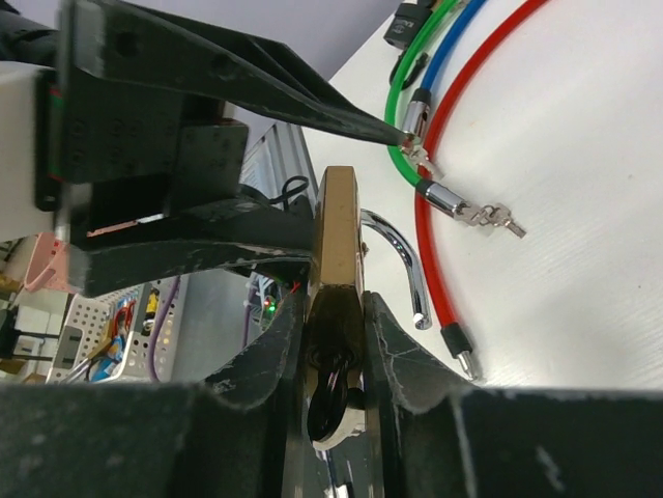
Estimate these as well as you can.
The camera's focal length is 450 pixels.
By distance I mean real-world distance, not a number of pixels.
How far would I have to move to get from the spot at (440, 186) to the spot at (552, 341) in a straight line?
16.9 cm
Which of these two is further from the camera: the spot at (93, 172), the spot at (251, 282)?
The spot at (251, 282)
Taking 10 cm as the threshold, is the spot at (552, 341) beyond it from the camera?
Yes
